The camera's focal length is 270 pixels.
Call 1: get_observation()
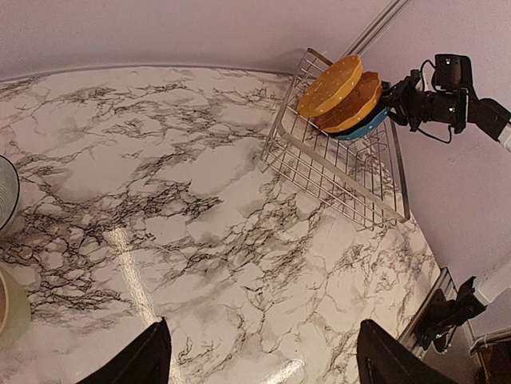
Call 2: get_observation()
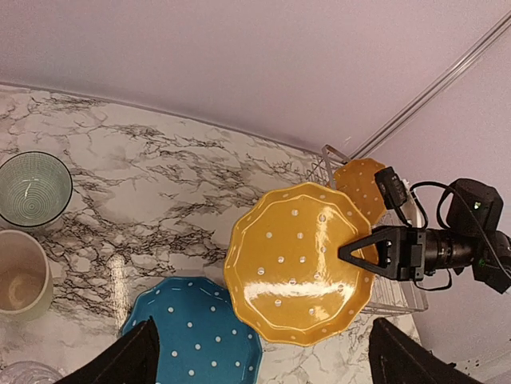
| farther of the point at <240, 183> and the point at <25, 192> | the point at <240, 183> |
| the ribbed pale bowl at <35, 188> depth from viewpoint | 11.3 inches |
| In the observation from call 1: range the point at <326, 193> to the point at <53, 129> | 20.1 inches |
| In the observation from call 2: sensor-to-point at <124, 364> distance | 2.6 inches |
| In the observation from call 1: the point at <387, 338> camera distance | 2.9 inches |
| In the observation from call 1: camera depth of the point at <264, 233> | 16.4 inches |
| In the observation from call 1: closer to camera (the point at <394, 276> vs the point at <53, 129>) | the point at <53, 129> |
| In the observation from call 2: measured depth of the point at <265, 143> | 27.8 inches |
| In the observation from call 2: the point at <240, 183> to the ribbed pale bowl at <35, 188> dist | 15.2 inches |
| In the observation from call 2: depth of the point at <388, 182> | 12.4 inches |
